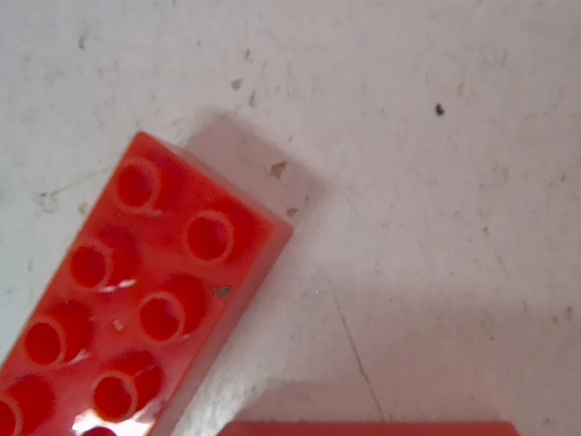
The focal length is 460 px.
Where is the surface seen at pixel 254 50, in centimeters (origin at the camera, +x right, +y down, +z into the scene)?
(-0.7, -3.5, 10.7)

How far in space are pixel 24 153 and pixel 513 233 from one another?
0.112 meters

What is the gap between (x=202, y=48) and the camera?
4.31 inches

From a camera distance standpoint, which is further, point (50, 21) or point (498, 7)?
point (50, 21)

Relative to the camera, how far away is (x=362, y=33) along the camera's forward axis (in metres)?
0.102

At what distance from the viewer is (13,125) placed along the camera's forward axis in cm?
11.8

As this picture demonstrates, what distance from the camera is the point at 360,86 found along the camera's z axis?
0.102 metres

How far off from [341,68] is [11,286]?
9.0 cm

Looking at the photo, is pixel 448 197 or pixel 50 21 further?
pixel 50 21

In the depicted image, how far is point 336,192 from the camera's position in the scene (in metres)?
0.102

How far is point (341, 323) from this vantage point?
0.332ft

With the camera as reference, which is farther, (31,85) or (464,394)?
(31,85)

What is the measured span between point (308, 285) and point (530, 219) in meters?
0.051

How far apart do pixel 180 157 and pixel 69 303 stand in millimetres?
34

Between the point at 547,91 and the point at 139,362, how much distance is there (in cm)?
9.8

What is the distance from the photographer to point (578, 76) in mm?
92

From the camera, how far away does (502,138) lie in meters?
0.095

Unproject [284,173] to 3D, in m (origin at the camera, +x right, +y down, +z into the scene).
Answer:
(-0.001, -0.009, 0.105)

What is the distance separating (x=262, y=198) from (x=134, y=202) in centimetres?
2.7

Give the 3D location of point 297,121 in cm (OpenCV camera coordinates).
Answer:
(0.2, -2.0, 10.4)

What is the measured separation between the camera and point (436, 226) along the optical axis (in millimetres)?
97
